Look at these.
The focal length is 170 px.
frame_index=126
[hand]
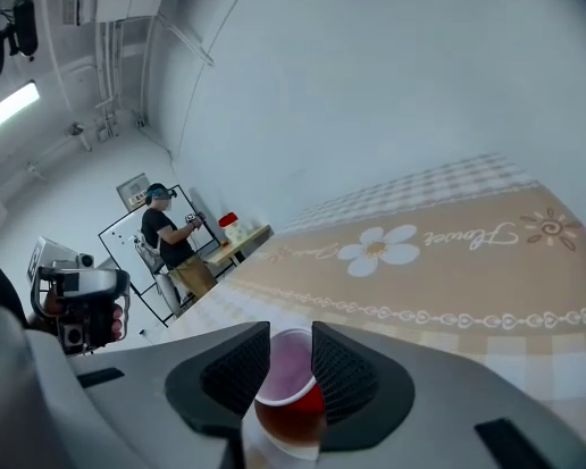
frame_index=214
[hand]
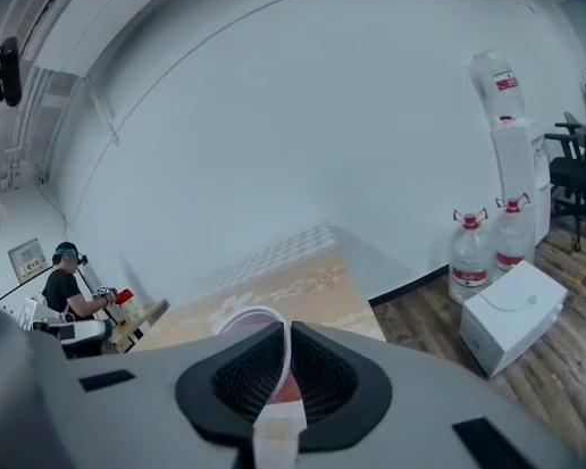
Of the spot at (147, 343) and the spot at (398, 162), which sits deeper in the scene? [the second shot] The spot at (398, 162)
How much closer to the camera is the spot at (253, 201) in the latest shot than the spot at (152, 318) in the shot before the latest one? 89.7 centimetres
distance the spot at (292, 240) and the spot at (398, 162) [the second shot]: Approx. 72.1 centimetres
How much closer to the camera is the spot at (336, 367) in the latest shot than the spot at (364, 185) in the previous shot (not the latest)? 75.9 centimetres
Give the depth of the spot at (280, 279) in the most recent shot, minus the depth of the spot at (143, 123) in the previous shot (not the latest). -130.5 centimetres
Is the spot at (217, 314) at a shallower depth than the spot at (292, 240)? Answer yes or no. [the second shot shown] Yes
